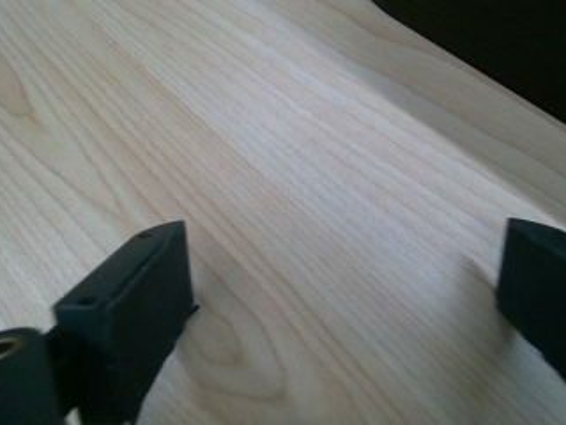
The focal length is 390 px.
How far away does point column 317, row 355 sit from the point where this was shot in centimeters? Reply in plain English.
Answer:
Somewhere near 9.5 cm.
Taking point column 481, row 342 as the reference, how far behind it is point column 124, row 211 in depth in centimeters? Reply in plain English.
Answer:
Around 2.3 cm, I think.
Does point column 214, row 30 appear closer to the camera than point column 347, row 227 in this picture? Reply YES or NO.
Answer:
NO.
